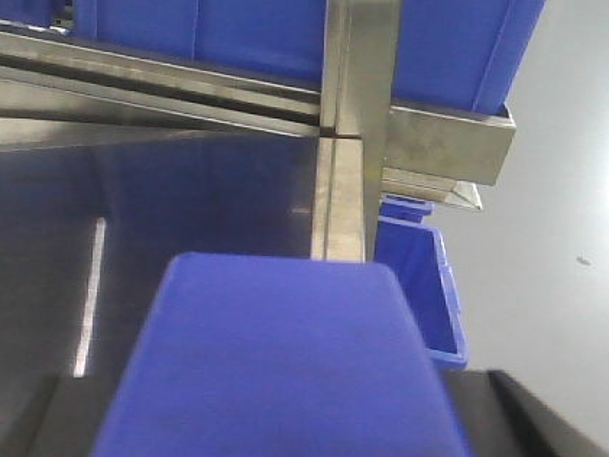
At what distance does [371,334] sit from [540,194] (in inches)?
83.35

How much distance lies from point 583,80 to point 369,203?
2444 mm

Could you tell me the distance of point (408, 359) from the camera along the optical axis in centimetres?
9.1

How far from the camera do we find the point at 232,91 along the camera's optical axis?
700 mm

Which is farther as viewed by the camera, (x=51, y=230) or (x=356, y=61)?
(x=356, y=61)

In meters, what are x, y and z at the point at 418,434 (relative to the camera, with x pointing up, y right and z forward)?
(-0.022, 0.012, 0.078)

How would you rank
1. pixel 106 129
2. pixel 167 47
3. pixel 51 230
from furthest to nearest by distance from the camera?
pixel 167 47, pixel 106 129, pixel 51 230

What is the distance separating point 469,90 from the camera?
2.368ft

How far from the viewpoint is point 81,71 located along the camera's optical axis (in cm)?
70.2

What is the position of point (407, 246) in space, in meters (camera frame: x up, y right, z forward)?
(-0.033, 0.185, 1.306)

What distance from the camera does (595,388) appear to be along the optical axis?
1.458 metres

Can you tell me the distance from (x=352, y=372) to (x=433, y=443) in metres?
0.015

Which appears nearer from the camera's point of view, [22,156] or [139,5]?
[22,156]

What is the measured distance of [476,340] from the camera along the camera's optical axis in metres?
1.567

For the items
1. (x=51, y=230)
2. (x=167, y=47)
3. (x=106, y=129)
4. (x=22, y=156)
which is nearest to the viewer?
(x=51, y=230)

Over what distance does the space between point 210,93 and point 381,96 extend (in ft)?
0.558

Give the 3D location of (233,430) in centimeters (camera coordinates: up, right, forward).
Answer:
(-2.1, -0.8, 7.6)

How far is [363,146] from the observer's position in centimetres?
67.7

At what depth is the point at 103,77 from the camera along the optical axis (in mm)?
703

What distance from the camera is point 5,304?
0.442 meters

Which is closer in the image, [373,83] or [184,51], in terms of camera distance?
[373,83]

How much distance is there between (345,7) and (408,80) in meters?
0.131

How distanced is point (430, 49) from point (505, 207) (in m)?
1.409
